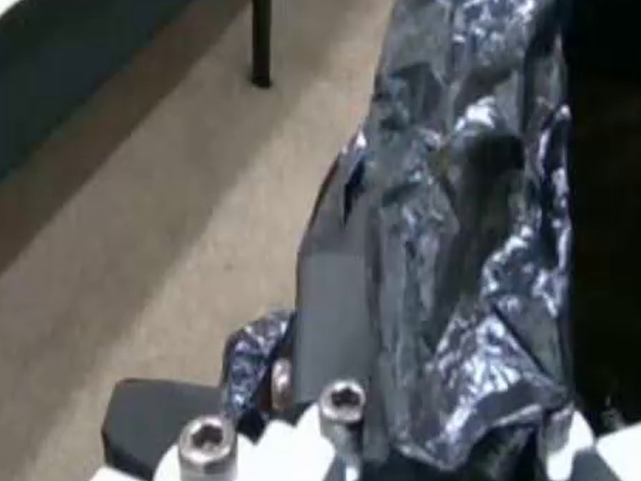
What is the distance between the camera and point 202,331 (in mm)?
714

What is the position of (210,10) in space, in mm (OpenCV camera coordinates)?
(-167, -265, 1071)

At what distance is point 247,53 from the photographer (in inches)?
39.89

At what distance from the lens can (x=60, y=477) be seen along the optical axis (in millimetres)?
609

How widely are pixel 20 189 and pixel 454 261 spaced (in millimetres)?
787

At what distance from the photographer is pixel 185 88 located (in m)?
0.948

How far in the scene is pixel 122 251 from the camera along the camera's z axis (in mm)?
764

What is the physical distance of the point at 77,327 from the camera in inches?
27.62

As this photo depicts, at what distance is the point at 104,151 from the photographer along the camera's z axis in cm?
85.8

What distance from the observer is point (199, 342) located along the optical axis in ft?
2.317

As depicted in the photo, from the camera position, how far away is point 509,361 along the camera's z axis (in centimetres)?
9.7

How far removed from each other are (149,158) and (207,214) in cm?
10.8

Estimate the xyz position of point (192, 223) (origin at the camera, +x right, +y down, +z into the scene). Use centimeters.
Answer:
(-14.6, -1.5, 80.0)

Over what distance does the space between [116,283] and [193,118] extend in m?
0.236

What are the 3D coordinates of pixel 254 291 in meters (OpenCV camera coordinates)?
(-0.069, 0.041, 0.748)
